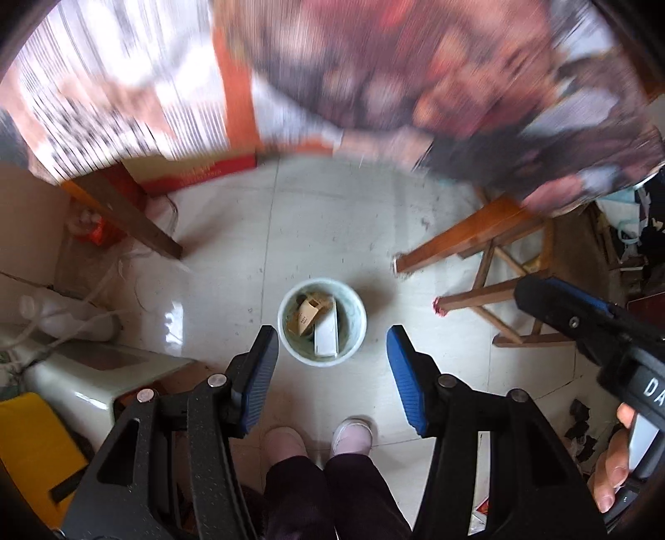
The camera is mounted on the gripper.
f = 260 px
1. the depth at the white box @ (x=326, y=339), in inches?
About 21.4in.
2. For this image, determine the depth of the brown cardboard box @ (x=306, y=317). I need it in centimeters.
Maybe 54.6cm.
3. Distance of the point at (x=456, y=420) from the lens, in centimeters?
Depth: 5.6cm.
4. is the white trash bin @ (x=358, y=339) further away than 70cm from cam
No
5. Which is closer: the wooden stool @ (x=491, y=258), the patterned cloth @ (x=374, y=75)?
The patterned cloth.
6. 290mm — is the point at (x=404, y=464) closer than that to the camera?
No
